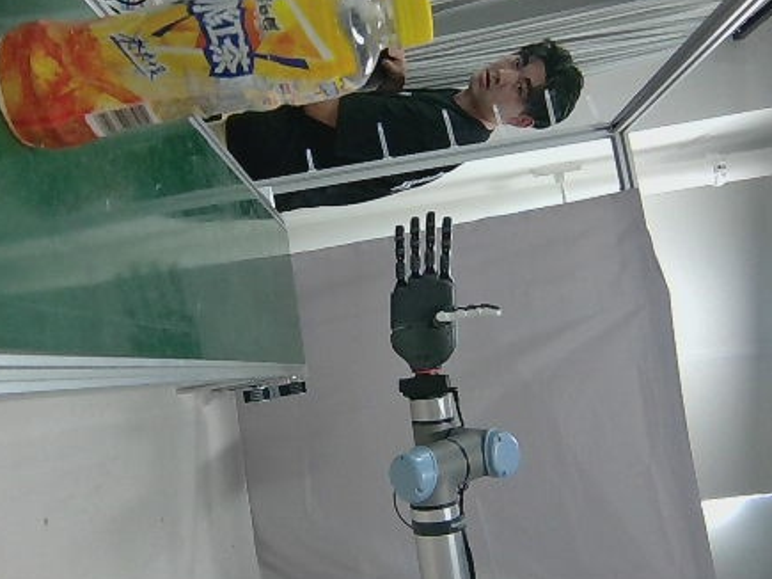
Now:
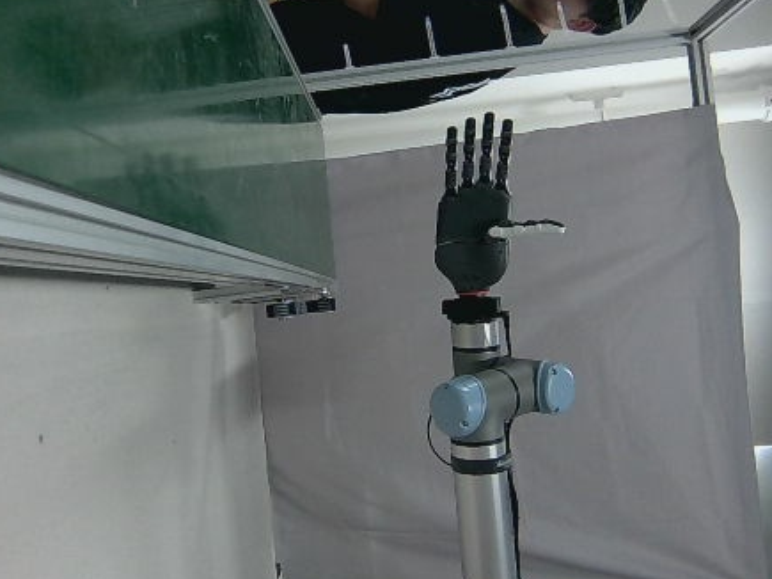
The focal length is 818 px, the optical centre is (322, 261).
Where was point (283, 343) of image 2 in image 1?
[264, 423]
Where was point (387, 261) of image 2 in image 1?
[356, 343]
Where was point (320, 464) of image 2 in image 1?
[303, 536]
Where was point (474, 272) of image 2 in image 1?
[426, 352]
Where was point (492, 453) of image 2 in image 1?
[446, 516]
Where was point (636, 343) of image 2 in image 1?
[585, 407]
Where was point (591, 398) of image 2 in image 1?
[549, 460]
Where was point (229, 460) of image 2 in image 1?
[216, 536]
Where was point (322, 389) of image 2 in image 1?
[302, 465]
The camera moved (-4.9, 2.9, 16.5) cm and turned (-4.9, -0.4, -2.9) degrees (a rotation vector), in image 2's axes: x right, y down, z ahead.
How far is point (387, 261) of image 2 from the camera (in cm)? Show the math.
In image 1: (356, 343)
Lens distortion: small
Corrected for the turn = (356, 343) rotated by (4.9, 0.4, 2.9) degrees = (359, 275)
Disparity in x = 359 - 387 = -28 px
Pixels from centre = 359 - 322 = 37 px
Depth = (focal length * move right - pixels from centre * move ahead) / disparity = (818 * (-4.9) - 37 * 16.5) / (-28) = (-4008.2 - 610.5) / (-28) = -4618.7 / (-28) = 165.0 cm
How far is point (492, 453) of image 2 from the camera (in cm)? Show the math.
In image 1: (446, 516)
Lens distortion: small
Corrected for the turn = (446, 516) rotated by (4.9, 0.4, 2.9) degrees = (438, 447)
Disparity in x = 438 - 492 = -54 px
Pixels from centre = 438 - 322 = 116 px
Depth = (focal length * move right - pixels from centre * move ahead) / disparity = (818 * (-4.9) - 116 * 16.5) / (-54) = (-4008.2 - 1914) / (-54) = -5922.2 / (-54) = 109.7 cm
